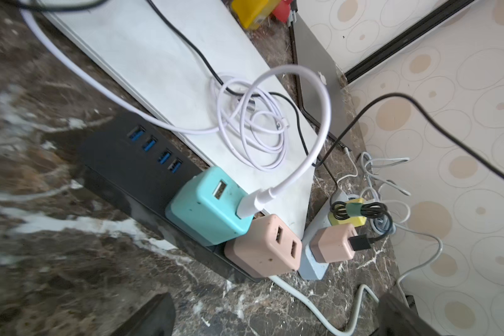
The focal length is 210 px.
Q1. From the tips of the fingers, how far is it to the teal charger? Report lengths in m.
A1. 0.060 metres

Q2. How far is the black power strip displaced sideways from the gripper fingers? Report lengths in m.
A2. left by 0.089 metres

Q3. How far past the fingertips, in the pointing direction, is the black power strip? Report lengths in m.
A3. 0.065 metres

